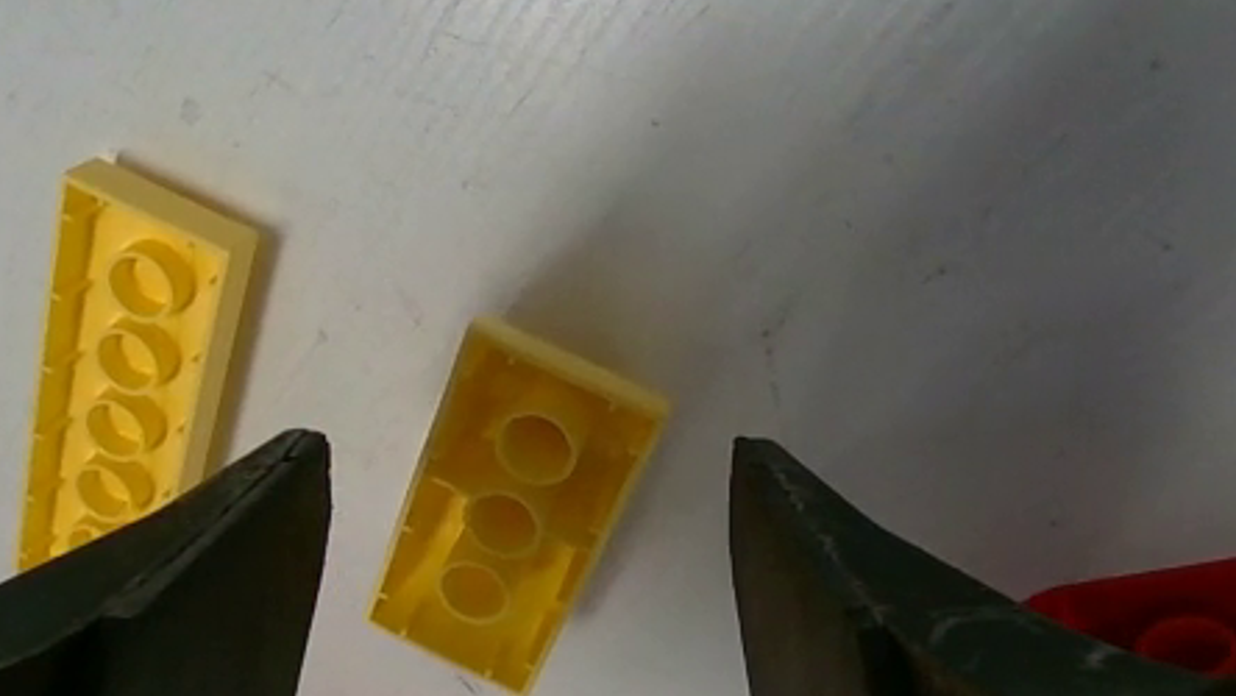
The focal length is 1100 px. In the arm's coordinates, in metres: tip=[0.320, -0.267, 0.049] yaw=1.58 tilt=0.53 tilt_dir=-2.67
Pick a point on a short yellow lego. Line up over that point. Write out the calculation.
Short yellow lego: pixel (516, 541)
Spot straight below the gripper: (559, 399)
Offset right in the image ≈ -0.007 m
Offset up in the image ≈ -0.027 m
Image right, in the arm's axes = (cos(yaw), sin(yaw)) = (cos(1.58), sin(1.58)) = (-0.009, 1.000)
Image up, in the arm's axes = (-sin(yaw), cos(yaw)) = (-1.000, -0.009)
Move = offset right * image right + offset up * image up = -0.007 * (-0.009, 1.000) + (-0.027) * (-1.000, -0.009) = (0.027, -0.007) m
Goal = tip + move = (0.320, -0.267) + (0.027, -0.007) = (0.347, -0.274) m
Length of the move = sqrt(0.027^2 + (-0.007)^2) = 0.028 m
Lined up before moving (within 0.02 m)? 0.028 >= 0.02, so no
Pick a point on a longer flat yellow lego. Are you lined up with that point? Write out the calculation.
Longer flat yellow lego: pixel (135, 366)
Spot straight below the gripper: (559, 399)
Offset right in the image ≈ -0.083 m
Offset up in the image ≈ -0.010 m, ignoring height (the point only appears above the landing spot because of the viewpoint)
Image right, in the arm's axes = (cos(yaw), sin(yaw)) = (cos(1.58), sin(1.58)) = (-0.009, 1.000)
Image up, in the arm's axes = (-sin(yaw), cos(yaw)) = (-1.000, -0.009)
Move = offset right * image right + offset up * image up = -0.083 * (-0.009, 1.000) + (-0.010) * (-1.000, -0.009) = (0.011, -0.083) m
Goal = tip + move = (0.320, -0.267) + (0.011, -0.083) = (0.331, -0.350) m
Length of the move = sqrt(0.011^2 + (-0.083)^2) = 0.084 m
Lined up (within 0.02 m)? 0.084 >= 0.02, so no
